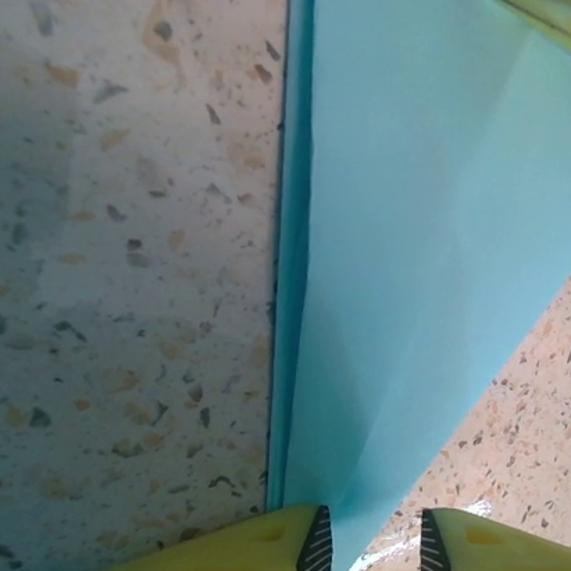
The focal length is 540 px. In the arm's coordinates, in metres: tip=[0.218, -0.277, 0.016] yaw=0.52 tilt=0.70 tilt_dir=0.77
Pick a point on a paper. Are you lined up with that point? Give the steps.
Paper: at (475, 156)
Where the gripper would land if lowered straight down: (348, 510)
Error right in the picture ≈ 0.027 m
Error up in the picture ≈ 0.062 m
Picture right, in the arm's axes = (cos(yaw), sin(yaw)) = (cos(0.52), sin(0.52)) = (0.868, 0.497)
Picture up, in the arm's axes = (-sin(yaw), cos(yaw)) = (-0.497, 0.868)
Move = error right × picture right + error up × picture up = 0.027 × (0.868, 0.497) + 0.062 × (-0.497, 0.868) = (-0.007, 0.067) m
Goal = tip + move = (0.218, -0.277) + (-0.007, 0.067) = (0.211, -0.210) m
Distance to move = √((-0.007)² + 0.067²) = 0.067 m
Lined up (within 0.02 m)? 0.067 ≥ 0.02, so no
